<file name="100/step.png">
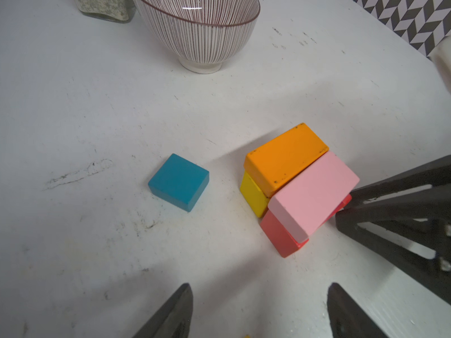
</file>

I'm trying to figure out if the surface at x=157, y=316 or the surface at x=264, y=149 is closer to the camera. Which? the surface at x=157, y=316
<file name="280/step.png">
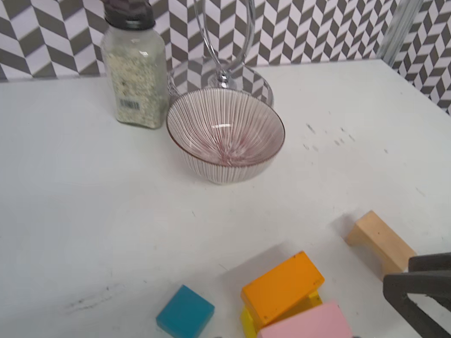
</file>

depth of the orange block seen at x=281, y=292 around 19.7 cm
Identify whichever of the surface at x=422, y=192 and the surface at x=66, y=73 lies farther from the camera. the surface at x=66, y=73
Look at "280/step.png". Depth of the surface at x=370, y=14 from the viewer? around 56.5 cm
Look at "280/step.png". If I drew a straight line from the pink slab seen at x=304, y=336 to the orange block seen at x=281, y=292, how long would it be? around 3.1 cm
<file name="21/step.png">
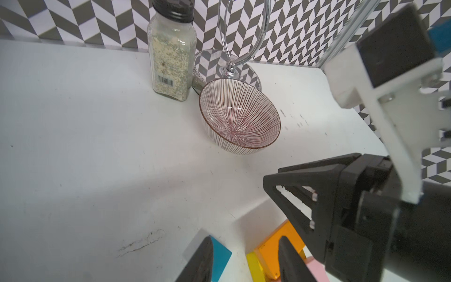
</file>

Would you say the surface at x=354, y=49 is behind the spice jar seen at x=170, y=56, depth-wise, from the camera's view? no
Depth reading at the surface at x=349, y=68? around 9.5 cm
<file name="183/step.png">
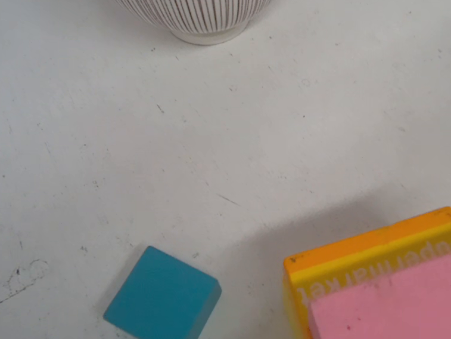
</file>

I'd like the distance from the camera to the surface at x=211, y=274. around 16.4 cm
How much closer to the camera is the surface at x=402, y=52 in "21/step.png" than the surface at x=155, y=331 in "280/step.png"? 13.8 cm
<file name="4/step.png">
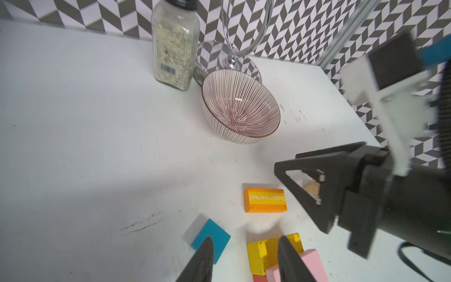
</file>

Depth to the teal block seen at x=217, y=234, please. around 16.4 cm
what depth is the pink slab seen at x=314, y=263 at around 16.2 cm
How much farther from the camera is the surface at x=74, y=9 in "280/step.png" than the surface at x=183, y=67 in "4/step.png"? 17.8 cm
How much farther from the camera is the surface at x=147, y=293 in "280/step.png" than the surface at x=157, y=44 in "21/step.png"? 4.7 cm
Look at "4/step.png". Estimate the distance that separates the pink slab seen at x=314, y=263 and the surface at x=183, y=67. around 27.9 cm
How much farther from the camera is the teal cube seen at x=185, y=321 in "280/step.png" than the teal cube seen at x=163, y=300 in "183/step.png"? 6.2 cm
